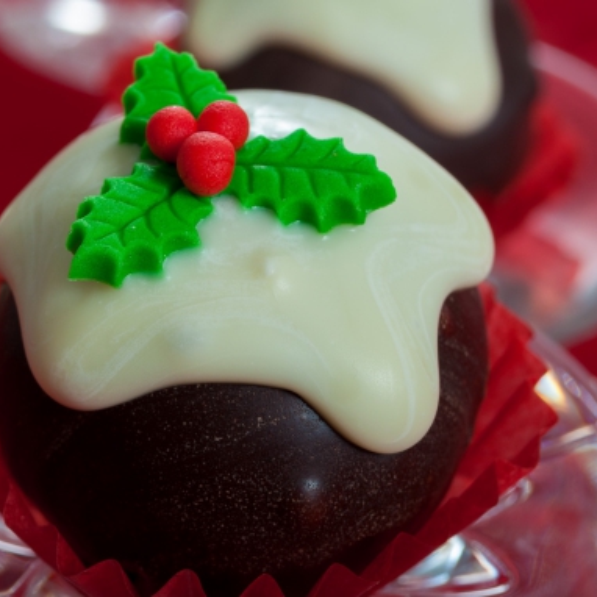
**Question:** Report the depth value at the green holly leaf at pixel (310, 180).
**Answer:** 15.8 cm

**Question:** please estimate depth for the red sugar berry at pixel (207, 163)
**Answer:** 15.7 cm

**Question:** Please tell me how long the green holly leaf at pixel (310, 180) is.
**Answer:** 1.5 cm

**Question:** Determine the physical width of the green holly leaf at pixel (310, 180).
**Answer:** 0.7 cm

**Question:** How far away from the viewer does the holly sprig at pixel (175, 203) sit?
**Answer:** 15.8 cm

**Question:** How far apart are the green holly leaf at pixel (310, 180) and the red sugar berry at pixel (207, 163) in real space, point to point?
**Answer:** 0.9 cm

